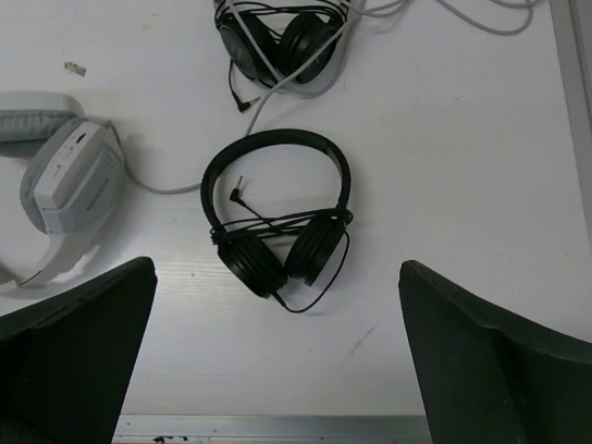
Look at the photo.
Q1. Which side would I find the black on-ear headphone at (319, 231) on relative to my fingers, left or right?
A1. Right.

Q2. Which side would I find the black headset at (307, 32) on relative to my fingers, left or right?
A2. Right.

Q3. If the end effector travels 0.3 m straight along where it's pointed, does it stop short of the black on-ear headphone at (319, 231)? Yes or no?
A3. No.

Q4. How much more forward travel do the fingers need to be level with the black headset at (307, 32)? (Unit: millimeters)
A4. 330 mm.

